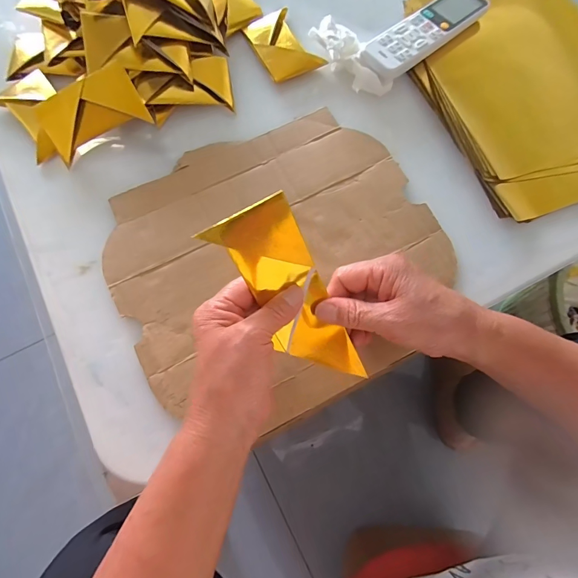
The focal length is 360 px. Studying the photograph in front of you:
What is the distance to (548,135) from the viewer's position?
1.308 ft

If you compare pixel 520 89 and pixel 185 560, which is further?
pixel 520 89

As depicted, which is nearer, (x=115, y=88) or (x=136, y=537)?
(x=136, y=537)

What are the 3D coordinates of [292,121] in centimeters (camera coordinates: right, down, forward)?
(0.4, -18.8, 40.4)

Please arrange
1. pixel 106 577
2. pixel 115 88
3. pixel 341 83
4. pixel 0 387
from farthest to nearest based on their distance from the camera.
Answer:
pixel 0 387, pixel 341 83, pixel 115 88, pixel 106 577

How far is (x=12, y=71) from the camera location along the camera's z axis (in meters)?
0.411

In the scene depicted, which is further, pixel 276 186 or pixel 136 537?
pixel 276 186

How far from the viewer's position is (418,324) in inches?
9.84

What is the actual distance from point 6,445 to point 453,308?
0.901m

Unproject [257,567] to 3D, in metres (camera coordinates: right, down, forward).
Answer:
(-0.058, 0.508, 0.656)

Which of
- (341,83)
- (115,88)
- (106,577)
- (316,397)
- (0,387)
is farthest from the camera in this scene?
(0,387)

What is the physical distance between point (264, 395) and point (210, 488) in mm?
65

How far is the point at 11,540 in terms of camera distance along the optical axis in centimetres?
69.5

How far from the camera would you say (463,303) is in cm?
25.4

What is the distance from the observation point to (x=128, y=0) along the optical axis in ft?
1.187

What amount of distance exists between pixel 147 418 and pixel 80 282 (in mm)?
147

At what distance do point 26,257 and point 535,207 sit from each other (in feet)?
1.688

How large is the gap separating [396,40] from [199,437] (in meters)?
0.450

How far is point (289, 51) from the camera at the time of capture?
41.6 centimetres

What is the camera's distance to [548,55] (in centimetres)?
40.5

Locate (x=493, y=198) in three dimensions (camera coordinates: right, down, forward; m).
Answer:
(0.207, -0.092, 0.365)

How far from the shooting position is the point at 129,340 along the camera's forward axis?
33.0 centimetres

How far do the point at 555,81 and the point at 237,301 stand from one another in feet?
1.432
